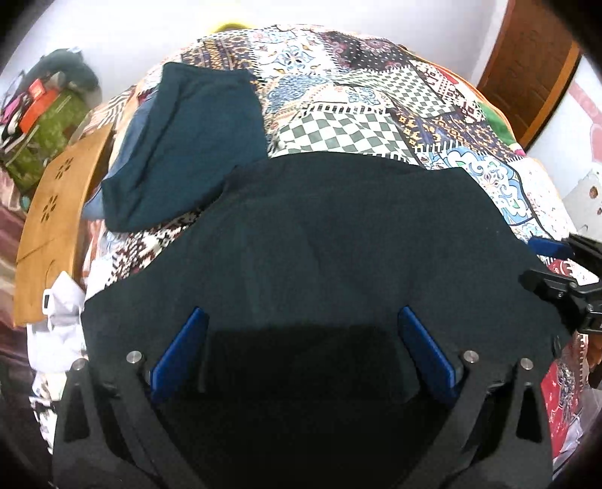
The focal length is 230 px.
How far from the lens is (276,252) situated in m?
0.141

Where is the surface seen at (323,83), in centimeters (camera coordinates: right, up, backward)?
(3.2, 23.6, -28.4)

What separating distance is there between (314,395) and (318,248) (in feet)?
0.277

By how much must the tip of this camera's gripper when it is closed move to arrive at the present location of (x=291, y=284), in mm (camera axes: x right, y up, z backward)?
(-6, 11, 0)

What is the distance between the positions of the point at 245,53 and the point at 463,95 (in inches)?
20.67

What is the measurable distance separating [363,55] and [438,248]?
56.0 centimetres

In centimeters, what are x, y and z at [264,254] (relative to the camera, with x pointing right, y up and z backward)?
(-2.3, -0.8, -14.1)

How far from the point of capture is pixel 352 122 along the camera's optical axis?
24.6 centimetres

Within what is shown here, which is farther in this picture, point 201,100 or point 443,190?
point 201,100

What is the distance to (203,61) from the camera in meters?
0.394

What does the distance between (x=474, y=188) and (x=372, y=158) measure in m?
0.106

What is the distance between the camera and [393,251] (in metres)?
0.137

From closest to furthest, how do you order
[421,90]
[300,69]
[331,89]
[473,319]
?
[473,319]
[331,89]
[421,90]
[300,69]

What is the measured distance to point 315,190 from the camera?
0.534 ft

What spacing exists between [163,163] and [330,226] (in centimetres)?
25.8

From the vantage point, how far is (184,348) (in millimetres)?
81

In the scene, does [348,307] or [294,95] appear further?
[294,95]

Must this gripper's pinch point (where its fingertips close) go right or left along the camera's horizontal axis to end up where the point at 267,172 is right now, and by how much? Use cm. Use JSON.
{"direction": "left", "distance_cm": 2.8}

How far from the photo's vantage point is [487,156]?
10.22 inches

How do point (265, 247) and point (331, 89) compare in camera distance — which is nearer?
point (265, 247)

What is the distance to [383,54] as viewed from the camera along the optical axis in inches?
16.56

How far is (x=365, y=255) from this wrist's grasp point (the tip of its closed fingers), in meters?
0.047

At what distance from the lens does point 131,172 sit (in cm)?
24.6

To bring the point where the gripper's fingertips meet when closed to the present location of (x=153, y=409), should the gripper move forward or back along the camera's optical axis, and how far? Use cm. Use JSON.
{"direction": "back", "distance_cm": 8.9}

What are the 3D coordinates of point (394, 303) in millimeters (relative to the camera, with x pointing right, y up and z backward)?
(52, -34, -120)

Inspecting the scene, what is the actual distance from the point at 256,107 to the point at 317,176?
261 mm

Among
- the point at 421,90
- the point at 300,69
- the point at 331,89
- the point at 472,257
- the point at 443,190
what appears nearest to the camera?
the point at 472,257
